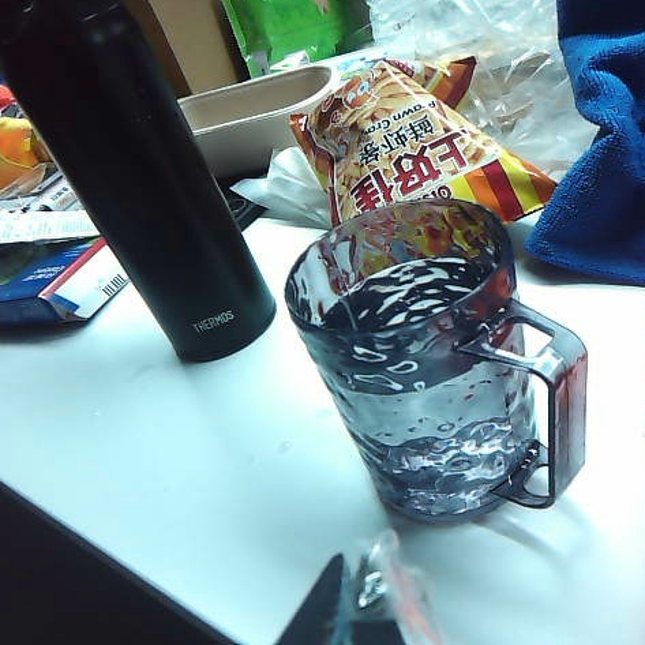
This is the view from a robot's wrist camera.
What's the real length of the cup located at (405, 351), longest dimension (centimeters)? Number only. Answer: 12.0
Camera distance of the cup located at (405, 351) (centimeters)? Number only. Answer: 17.8
